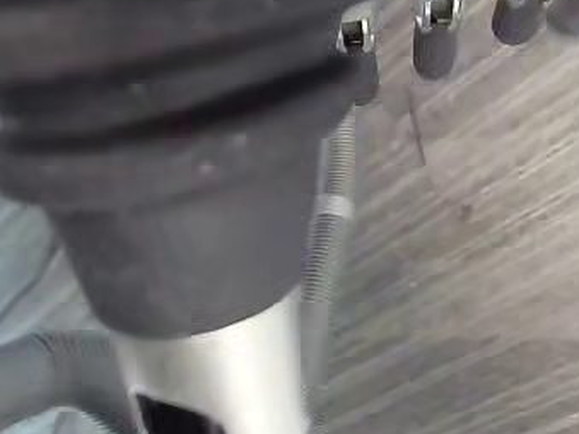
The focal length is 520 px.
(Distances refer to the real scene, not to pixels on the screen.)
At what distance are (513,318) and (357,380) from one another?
0.716 feet

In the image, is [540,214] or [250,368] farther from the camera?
[540,214]

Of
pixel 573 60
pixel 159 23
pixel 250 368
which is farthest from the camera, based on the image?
pixel 573 60

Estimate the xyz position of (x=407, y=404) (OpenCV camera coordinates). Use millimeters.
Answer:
(155, 245, 692)

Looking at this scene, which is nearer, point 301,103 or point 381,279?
point 301,103

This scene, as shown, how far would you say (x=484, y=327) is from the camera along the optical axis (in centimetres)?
63.0

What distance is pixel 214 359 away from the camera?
0.07 metres

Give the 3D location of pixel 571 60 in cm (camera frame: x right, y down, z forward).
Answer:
(28.9, -16.0, 52.0)

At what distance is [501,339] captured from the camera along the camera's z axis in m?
0.63

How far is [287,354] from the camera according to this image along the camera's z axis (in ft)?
0.24

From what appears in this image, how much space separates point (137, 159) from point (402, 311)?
64.1cm

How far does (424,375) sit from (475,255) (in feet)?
0.57

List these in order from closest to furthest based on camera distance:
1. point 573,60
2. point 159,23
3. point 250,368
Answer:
point 159,23 < point 250,368 < point 573,60

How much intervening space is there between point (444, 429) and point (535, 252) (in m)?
0.27

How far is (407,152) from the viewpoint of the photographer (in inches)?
23.60

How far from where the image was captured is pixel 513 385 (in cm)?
64.0

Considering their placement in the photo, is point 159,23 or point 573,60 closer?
point 159,23

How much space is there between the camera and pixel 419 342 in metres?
0.66

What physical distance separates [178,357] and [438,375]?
658 mm

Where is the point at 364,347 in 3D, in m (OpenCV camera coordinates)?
(0.099, 0.171, 0.689)

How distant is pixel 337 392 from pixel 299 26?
2.374 ft

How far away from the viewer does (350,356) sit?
0.70m

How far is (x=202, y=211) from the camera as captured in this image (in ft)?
0.18
